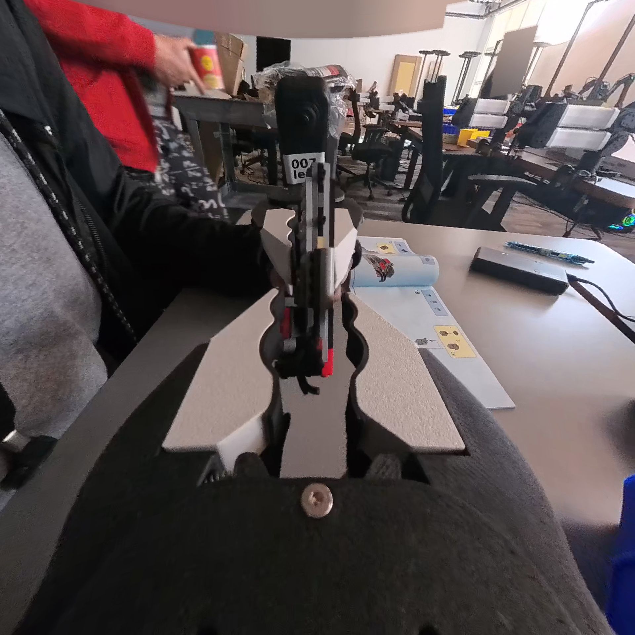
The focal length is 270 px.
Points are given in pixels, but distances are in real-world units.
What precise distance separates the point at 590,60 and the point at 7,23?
5.301 m

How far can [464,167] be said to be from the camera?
157.2 centimetres

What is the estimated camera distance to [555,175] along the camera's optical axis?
1.039m

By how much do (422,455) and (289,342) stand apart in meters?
0.091

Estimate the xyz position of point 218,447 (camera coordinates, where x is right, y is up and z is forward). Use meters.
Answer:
(-0.023, -0.031, 0.063)

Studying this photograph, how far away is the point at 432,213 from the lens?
1.240 metres

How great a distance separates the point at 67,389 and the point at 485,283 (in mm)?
509

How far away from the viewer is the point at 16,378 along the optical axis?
0.550ft

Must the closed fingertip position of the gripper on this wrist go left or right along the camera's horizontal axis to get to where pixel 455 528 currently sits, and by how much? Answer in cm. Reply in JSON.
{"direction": "right", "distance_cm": 2.6}

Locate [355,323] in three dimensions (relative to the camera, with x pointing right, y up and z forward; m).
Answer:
(0.015, -0.003, 0.107)

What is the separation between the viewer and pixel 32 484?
18.4 centimetres

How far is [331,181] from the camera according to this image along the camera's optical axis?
148 mm

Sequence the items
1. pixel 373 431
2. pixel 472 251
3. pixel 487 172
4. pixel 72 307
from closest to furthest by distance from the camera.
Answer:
pixel 373 431, pixel 72 307, pixel 472 251, pixel 487 172

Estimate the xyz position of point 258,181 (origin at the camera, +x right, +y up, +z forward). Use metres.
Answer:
(-0.731, 1.684, 3.297)

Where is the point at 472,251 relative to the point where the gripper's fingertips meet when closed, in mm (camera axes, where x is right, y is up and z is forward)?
(287, 107, 339)

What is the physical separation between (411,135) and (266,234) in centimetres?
338.3

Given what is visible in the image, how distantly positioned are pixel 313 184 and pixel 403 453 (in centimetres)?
13.7

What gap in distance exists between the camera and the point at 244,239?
1.082 ft

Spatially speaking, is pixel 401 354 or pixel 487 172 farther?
pixel 487 172

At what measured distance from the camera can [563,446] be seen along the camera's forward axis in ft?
0.740

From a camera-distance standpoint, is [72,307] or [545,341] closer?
[72,307]

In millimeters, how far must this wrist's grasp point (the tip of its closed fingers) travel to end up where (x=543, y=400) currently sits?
264

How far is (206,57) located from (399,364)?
33.87 inches

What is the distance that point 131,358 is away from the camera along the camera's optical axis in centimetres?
26.7

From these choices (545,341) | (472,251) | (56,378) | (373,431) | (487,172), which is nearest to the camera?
(373,431)

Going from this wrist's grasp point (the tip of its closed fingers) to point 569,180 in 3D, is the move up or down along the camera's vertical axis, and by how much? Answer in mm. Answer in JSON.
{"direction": "up", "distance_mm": 491}

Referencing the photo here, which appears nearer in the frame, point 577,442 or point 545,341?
point 577,442
